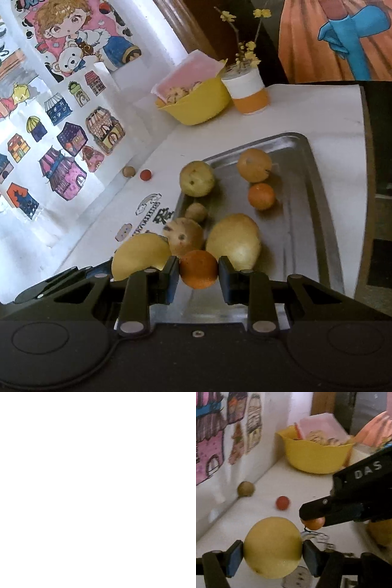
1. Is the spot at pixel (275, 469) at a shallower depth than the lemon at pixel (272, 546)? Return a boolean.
False
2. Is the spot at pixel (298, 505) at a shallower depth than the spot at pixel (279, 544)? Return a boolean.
False
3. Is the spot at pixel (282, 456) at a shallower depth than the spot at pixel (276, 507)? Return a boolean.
False
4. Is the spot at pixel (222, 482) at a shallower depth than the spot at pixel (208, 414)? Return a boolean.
False
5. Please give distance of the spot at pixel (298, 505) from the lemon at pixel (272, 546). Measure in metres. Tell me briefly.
Going straight from the spot at pixel (298, 505) to the lemon at pixel (272, 546) covers 0.194 metres.
